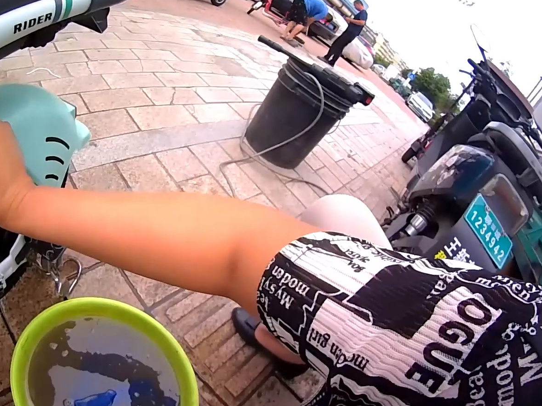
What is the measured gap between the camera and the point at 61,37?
108.4 cm

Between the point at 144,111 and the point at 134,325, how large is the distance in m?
0.911

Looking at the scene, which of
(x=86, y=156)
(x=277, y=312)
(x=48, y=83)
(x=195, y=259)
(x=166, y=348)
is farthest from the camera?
(x=48, y=83)

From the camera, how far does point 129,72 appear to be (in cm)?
120.0

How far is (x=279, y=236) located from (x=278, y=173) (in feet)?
3.482

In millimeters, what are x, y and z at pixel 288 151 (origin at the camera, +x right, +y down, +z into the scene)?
(80, -233, 1264)

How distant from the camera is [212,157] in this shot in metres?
1.097

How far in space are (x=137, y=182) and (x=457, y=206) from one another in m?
0.933

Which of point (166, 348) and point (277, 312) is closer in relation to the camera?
point (277, 312)

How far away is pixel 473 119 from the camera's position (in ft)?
4.335

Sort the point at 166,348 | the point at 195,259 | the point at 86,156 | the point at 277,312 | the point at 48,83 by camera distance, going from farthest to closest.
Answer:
1. the point at 48,83
2. the point at 86,156
3. the point at 166,348
4. the point at 195,259
5. the point at 277,312

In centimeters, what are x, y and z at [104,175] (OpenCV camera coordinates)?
(-49.8, -9.0, 75.0)

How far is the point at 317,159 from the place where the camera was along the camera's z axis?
163.6cm

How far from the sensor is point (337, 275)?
14.8 cm

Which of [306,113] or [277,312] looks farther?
[306,113]

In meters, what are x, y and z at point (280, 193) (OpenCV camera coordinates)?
(0.042, -0.038, 1.188)

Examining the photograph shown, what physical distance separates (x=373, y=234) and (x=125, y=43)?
180.3 centimetres

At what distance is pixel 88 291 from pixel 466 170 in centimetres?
103.9

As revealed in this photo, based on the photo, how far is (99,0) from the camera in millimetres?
201

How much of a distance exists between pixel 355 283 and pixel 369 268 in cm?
1.3

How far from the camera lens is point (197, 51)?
187.7 cm

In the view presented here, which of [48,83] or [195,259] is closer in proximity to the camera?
[195,259]

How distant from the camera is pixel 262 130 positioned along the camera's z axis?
1267 mm
